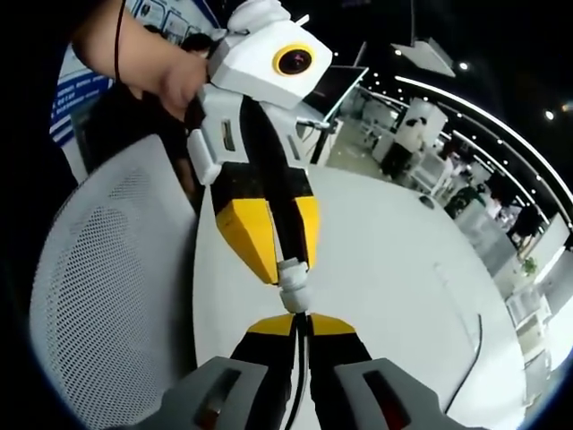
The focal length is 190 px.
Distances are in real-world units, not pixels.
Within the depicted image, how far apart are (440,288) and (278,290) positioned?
43.5 cm

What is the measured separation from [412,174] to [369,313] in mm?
2928

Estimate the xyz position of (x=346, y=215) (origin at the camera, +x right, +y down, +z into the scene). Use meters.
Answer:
(0.130, -0.018, 0.467)

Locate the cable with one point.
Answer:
(301,358)

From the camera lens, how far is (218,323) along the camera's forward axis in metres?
0.202

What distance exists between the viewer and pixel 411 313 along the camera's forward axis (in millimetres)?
295

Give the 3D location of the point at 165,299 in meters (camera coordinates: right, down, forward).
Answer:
(-0.168, 0.100, 0.189)

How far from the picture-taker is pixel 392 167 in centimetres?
325.8

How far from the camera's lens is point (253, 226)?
93 millimetres

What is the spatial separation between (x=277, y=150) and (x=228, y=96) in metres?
0.055

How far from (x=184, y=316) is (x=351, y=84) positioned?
26.18 inches

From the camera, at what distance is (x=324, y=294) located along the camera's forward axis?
0.284 metres

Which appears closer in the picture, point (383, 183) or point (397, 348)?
point (397, 348)

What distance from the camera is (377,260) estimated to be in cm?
38.2

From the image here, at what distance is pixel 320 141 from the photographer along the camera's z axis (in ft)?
2.394

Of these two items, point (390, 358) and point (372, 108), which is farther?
point (372, 108)

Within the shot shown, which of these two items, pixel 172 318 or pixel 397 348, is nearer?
pixel 172 318

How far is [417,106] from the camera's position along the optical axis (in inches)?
135.16
